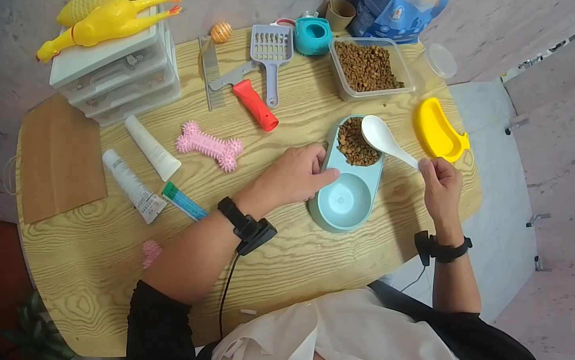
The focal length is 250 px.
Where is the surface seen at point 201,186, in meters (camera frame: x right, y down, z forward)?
(-0.151, 0.014, 0.411)

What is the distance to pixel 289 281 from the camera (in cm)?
41.6

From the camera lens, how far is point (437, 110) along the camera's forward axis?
0.48 m

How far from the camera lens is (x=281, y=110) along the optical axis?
45.0 centimetres

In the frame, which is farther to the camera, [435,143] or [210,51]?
[435,143]

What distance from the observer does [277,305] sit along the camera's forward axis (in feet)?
1.35

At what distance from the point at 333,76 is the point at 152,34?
361 mm

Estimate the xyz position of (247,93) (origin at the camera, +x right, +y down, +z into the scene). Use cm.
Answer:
(-7.4, -15.3, 42.1)

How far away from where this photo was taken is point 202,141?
0.39 meters

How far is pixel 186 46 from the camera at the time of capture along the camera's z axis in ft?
1.44

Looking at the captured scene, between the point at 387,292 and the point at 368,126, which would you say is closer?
the point at 368,126

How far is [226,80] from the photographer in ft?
1.44

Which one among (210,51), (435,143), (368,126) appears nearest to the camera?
(368,126)

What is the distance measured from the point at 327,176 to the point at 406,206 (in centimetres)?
20.8

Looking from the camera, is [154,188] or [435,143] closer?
[154,188]

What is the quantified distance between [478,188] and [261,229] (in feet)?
1.82

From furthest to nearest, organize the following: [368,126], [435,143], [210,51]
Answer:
[435,143]
[210,51]
[368,126]

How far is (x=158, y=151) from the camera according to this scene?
0.39 m

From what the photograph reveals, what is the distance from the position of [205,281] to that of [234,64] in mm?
397

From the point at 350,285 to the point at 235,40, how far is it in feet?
1.82

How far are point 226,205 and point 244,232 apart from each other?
47mm

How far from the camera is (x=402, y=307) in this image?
1.403ft

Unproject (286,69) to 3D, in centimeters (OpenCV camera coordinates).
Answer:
(-0.7, -22.2, 46.4)
